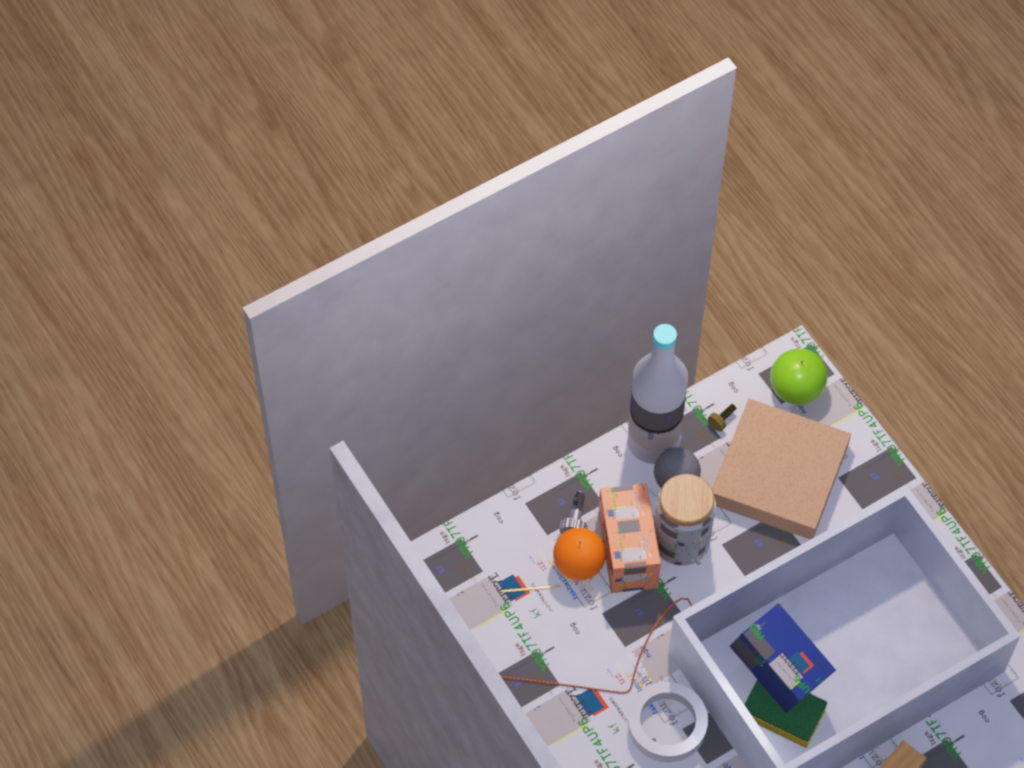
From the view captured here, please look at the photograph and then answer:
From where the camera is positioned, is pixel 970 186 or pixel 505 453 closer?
pixel 505 453

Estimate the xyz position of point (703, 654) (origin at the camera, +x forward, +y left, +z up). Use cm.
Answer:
(334.3, -25.3, -35.7)

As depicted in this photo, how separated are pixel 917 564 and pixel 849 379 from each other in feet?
3.005

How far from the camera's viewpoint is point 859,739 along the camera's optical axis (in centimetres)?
332.8

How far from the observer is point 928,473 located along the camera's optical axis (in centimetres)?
432.3

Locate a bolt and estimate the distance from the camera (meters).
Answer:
[720, 418], 3.623 meters

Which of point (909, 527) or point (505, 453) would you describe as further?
point (505, 453)

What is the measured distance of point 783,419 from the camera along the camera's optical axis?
3611 mm

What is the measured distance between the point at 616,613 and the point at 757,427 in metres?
0.343

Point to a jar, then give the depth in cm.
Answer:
(684, 519), 342.3 cm

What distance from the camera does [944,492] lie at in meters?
4.306

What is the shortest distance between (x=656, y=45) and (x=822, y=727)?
5.733 feet

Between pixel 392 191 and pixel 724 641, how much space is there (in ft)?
4.662

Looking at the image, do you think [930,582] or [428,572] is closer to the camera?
[428,572]

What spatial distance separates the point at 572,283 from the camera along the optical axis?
376.2cm

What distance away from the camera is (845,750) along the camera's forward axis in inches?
131.23

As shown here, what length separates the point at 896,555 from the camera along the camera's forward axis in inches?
139.53

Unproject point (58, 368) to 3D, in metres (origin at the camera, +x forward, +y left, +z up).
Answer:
(4.420, 0.791, 0.027)

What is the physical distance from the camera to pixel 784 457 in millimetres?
3581
